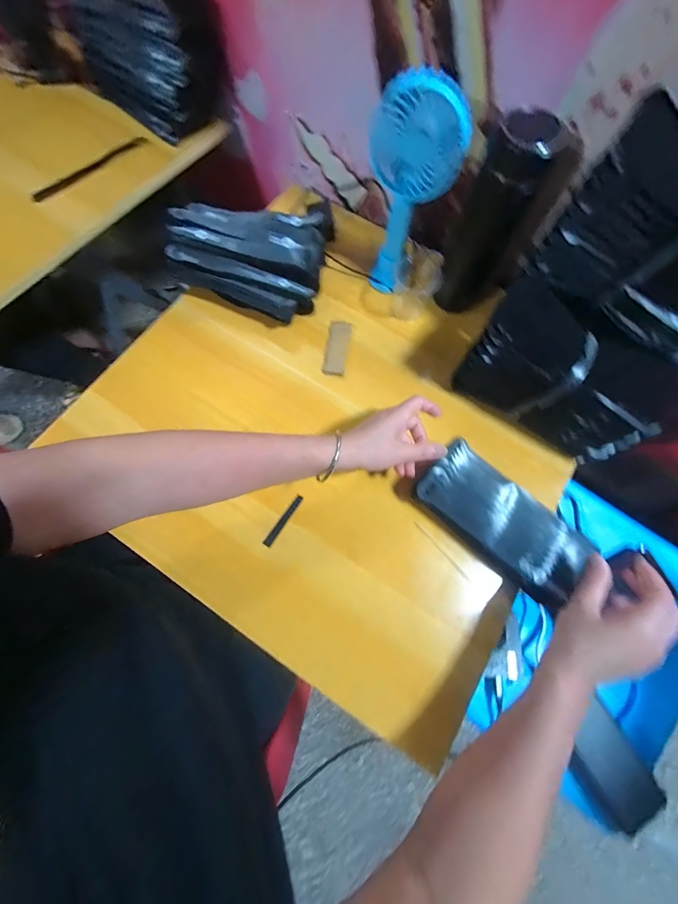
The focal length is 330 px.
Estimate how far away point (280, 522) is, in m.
0.39
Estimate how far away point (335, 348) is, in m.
0.46
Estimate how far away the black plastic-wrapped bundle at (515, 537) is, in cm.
37.9
